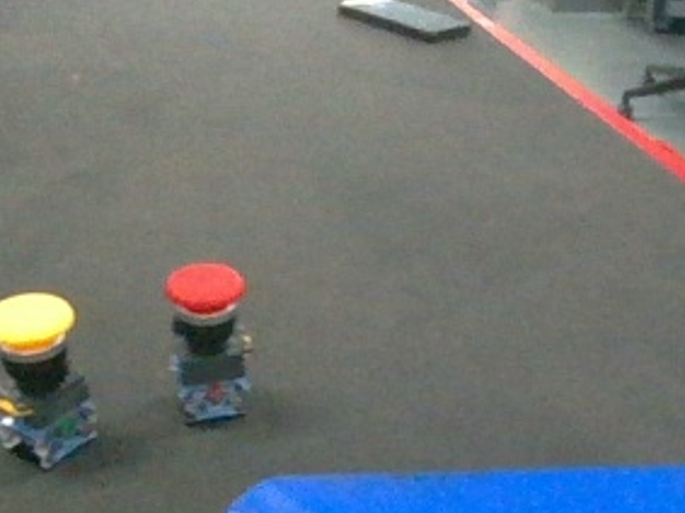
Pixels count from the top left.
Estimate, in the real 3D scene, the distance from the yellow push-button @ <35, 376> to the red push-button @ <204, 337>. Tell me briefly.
The Euclidean distance from the yellow push-button @ <35, 376> to the red push-button @ <204, 337> measures 8.1 centimeters.

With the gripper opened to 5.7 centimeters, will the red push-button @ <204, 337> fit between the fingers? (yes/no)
yes

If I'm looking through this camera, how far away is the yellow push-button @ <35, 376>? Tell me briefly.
In camera coordinates, the yellow push-button @ <35, 376> has a depth of 45.3 centimeters.

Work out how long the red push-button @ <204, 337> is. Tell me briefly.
In real life, the red push-button @ <204, 337> is about 8.6 centimeters long.

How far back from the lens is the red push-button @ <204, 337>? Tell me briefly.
Relative to the camera, the red push-button @ <204, 337> sits at a depth of 49.2 centimeters.

